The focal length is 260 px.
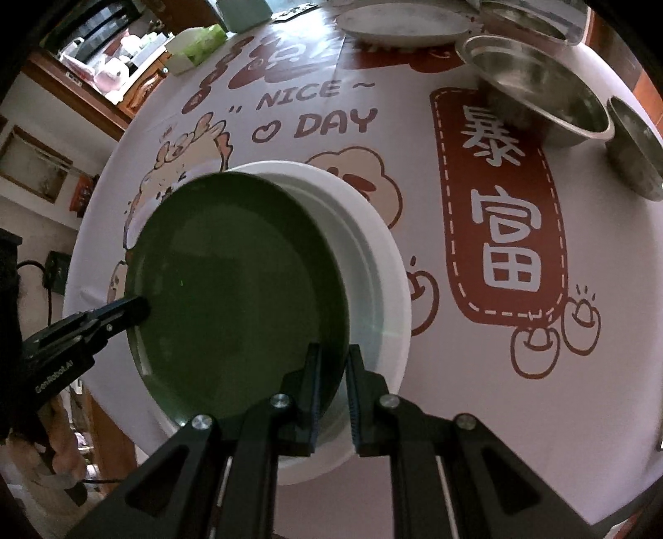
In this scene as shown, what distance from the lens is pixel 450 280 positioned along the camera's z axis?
0.136 m

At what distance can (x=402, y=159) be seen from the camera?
0.521 ft

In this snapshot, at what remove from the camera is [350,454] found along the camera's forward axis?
0.358 feet

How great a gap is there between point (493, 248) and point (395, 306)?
0.250ft

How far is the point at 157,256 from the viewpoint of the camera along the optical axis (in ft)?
0.513

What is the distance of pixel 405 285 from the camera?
0.124m

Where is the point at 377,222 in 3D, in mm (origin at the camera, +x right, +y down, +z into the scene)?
(25, -34, 133)

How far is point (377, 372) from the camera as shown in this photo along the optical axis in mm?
117

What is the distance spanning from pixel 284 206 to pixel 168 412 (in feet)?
0.533

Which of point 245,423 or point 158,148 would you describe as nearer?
point 245,423

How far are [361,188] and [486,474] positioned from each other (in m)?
0.166

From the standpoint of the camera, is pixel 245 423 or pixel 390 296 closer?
pixel 245 423

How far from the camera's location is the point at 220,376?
143 mm

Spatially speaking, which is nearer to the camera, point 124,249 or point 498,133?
point 498,133

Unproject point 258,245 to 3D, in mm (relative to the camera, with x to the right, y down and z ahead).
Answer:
(-43, -23, 141)

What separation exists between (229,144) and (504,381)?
299mm

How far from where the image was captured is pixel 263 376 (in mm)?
134
